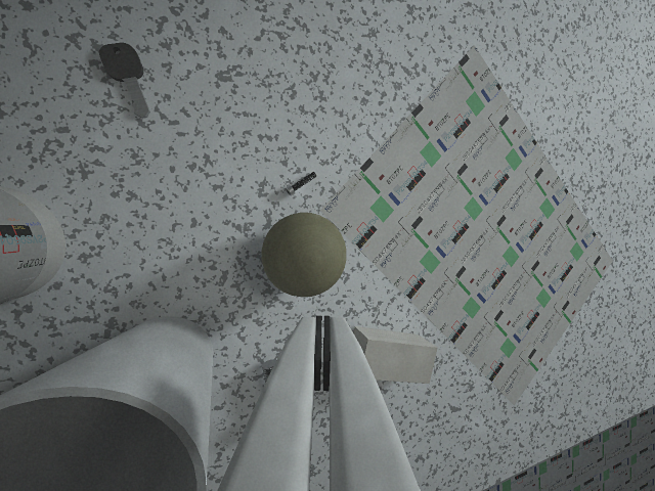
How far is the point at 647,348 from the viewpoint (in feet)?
1.09

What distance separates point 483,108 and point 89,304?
0.35m

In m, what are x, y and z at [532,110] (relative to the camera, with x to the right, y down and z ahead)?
(0.206, -0.135, 0.255)

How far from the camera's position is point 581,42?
267 millimetres

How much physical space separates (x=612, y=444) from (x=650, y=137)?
252.1cm

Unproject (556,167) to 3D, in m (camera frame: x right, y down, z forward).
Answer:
(0.242, -0.083, 0.269)

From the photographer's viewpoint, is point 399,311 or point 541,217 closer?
point 399,311

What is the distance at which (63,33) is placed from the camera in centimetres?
15.3

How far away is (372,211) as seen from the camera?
0.21m

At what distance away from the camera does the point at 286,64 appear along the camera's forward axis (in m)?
0.19

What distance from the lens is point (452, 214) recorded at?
23.7 cm

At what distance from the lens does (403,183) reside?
22.1 cm

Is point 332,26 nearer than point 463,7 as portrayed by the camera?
Yes

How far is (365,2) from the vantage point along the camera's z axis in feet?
0.66

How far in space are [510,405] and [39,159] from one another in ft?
1.47

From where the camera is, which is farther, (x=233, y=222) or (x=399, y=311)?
(x=399, y=311)

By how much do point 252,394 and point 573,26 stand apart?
0.47 m
